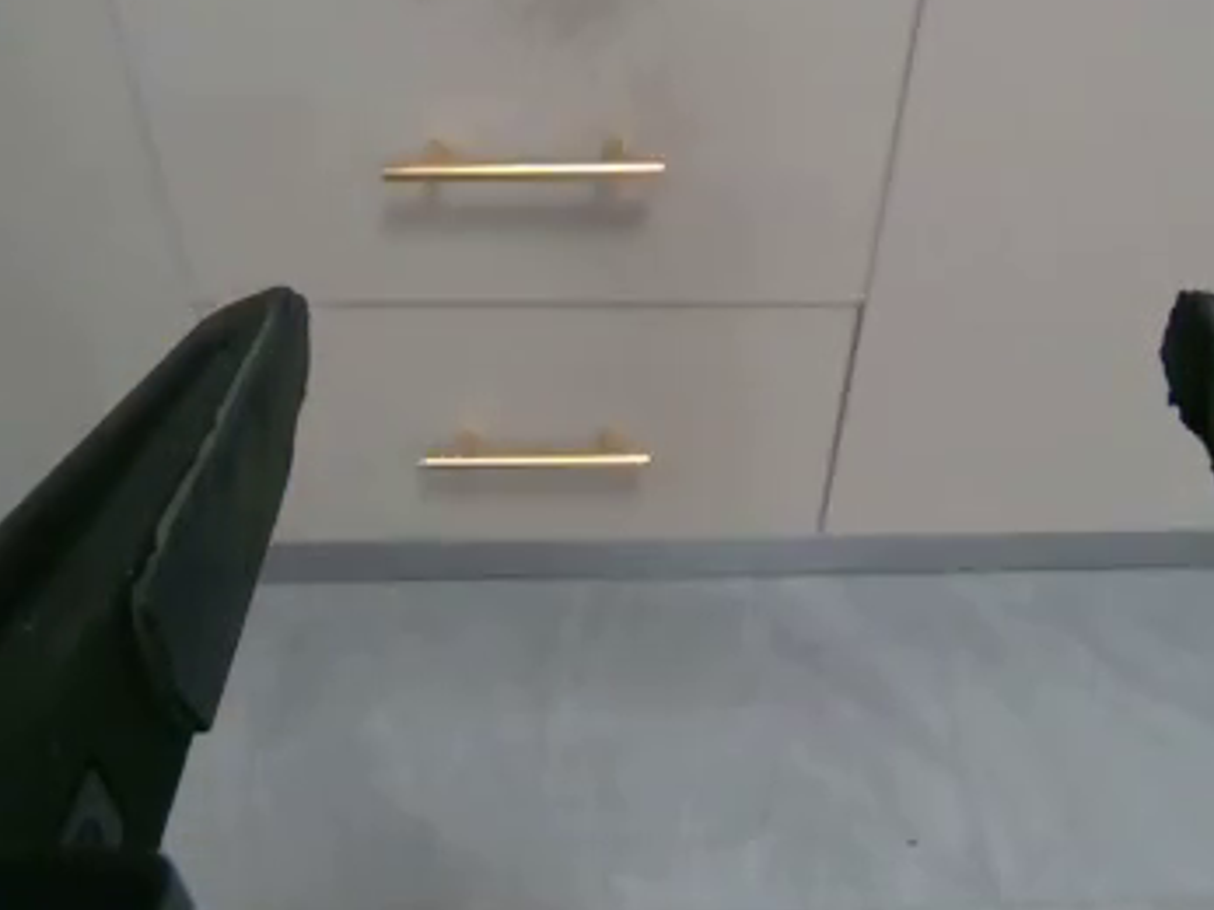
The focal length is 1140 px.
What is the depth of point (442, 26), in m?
0.600
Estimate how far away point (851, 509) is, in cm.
89.8
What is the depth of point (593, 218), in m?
0.690
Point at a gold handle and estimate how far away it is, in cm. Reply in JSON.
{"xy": [467, 456], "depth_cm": 82.3}
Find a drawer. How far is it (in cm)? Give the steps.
Pixel: (327, 54)
Edges: (153, 120), (891, 130)
Apparent span = sqrt((891 - 153)^2 + (130 - 120)^2) = 738 px
Physical span ≈ 41.5 cm
Depth = focal length * physical span / apparent span = 1140 * 41.5 / 738 = 64.1 cm
